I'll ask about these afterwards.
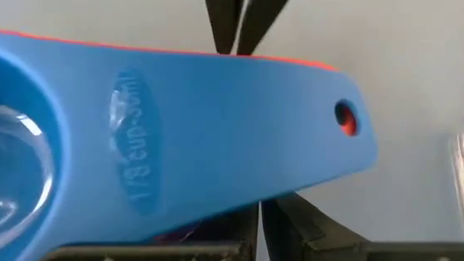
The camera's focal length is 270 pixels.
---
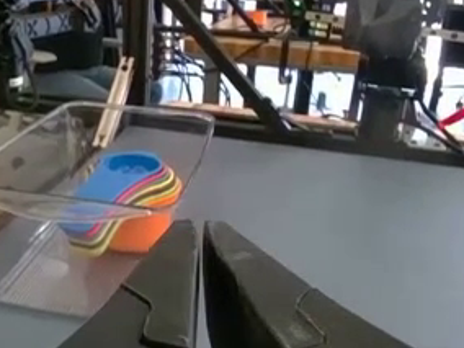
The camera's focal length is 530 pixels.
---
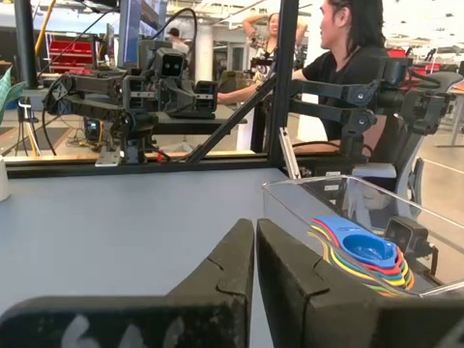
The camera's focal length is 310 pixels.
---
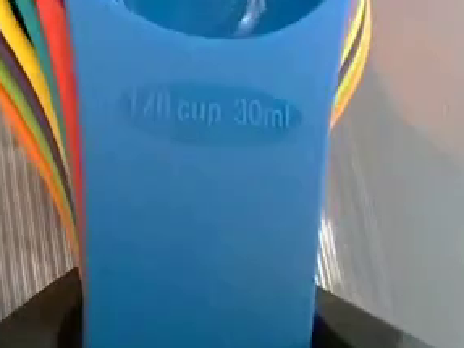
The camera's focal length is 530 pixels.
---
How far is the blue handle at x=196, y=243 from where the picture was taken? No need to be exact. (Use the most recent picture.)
0.07 m
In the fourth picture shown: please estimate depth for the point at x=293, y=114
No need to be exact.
0.07 m
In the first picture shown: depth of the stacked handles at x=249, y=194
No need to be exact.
0.05 m
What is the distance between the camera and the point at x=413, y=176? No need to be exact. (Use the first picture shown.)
0.14 m
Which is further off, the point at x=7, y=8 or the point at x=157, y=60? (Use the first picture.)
the point at x=7, y=8
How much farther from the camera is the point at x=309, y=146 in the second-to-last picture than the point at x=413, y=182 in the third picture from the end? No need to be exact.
0.29 m
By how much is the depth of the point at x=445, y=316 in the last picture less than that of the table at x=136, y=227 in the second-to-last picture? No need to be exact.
0.35 m
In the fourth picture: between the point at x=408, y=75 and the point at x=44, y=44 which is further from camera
the point at x=408, y=75
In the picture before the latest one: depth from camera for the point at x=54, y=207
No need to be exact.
0.55 m
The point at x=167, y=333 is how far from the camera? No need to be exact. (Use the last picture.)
0.07 m
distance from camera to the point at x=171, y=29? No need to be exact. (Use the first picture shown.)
0.14 m
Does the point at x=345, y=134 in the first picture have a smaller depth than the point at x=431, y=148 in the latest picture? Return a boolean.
true
